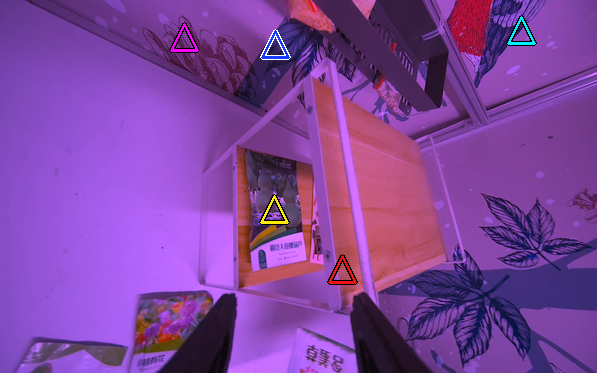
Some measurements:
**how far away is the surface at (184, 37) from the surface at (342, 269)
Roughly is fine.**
From the surface at (342, 269) to the surface at (184, 37) it is 54 cm.

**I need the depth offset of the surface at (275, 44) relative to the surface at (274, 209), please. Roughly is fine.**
From the viewpoint, the surface at (275, 44) is farther than the surface at (274, 209) by approximately 14 cm.

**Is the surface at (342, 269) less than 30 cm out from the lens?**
Yep

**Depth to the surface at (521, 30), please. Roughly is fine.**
In camera coordinates, the surface at (521, 30) has a depth of 45 cm.

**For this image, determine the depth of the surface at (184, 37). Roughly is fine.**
In camera coordinates, the surface at (184, 37) has a depth of 46 cm.

